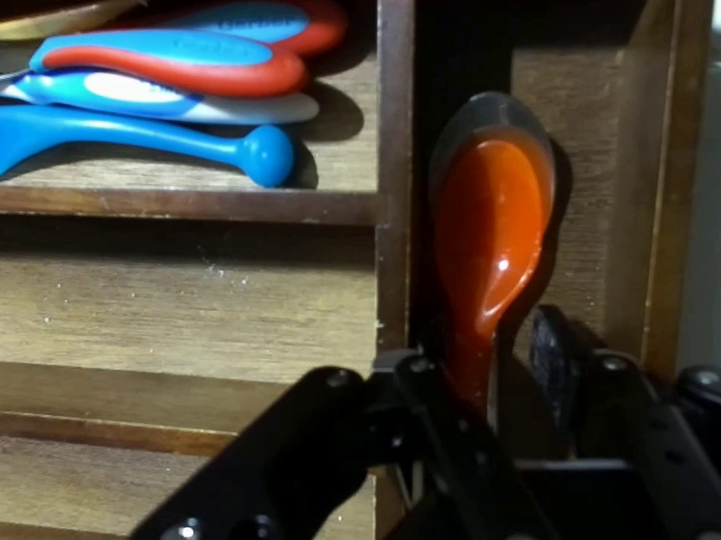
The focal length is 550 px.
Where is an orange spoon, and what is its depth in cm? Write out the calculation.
Location: (493, 166)
Edge pixels: (435, 257), (541, 251)
Apparent size = √((541 - 435)² + (257 - 251)²) = 106 px
Physical size ≈ 3.3 cm
Distance from the camera = focal length × physical size / apparent size = 550 × 3.3 / 106 = 17.1 cm
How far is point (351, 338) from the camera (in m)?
0.197
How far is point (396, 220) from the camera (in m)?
0.144
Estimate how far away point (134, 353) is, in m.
0.209
